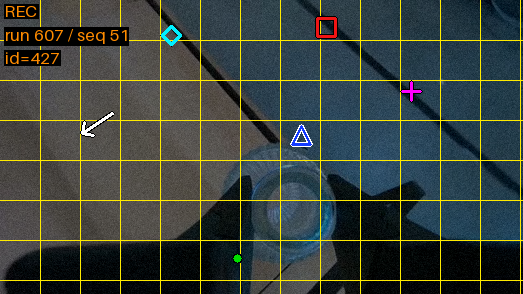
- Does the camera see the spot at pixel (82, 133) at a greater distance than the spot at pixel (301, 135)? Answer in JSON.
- {"value": false}
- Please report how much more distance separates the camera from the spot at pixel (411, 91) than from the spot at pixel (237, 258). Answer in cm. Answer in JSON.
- {"value_cm": 149.6}
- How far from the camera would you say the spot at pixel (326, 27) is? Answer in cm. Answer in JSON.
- {"value_cm": 168.5}
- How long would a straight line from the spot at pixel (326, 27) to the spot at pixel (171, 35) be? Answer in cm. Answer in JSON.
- {"value_cm": 155.5}
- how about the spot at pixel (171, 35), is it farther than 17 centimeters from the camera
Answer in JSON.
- {"value": true}
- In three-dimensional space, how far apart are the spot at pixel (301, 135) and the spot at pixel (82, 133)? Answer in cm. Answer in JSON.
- {"value_cm": 112.5}
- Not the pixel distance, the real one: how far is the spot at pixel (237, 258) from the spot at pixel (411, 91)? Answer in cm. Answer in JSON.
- {"value_cm": 177.9}
